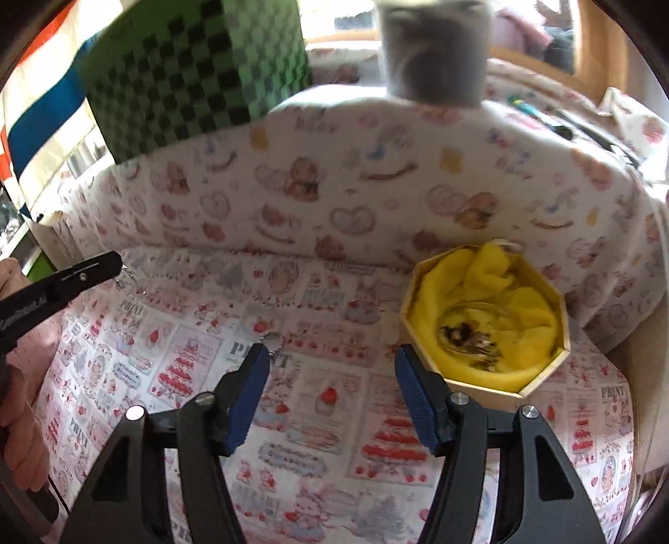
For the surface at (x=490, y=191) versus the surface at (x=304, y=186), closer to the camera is the surface at (x=490, y=191).
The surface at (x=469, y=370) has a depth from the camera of 0.13 meters.
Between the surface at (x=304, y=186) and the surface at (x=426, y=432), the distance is 0.17 meters.
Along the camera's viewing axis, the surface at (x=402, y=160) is 0.15 meters out.
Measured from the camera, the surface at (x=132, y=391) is 0.16 meters away.
